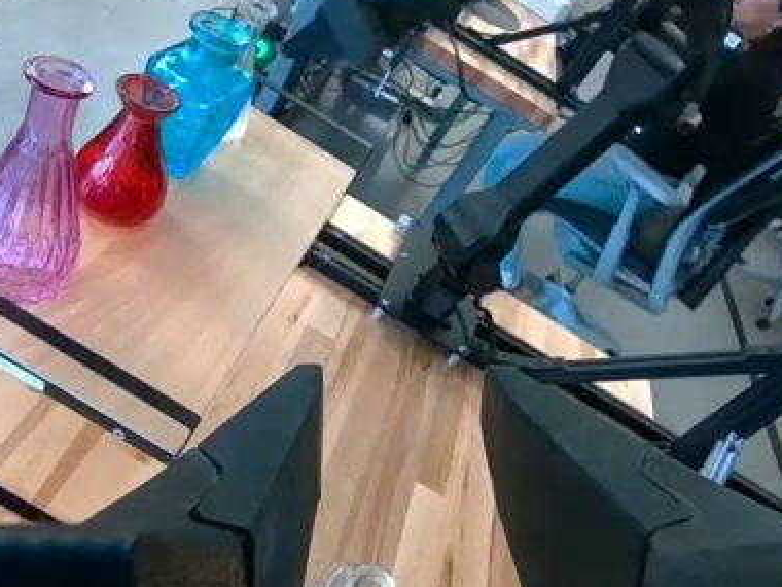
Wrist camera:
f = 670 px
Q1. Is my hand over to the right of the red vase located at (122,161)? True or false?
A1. True

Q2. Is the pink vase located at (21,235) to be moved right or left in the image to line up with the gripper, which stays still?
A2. Right

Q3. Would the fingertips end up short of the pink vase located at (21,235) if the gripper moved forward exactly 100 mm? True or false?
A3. True

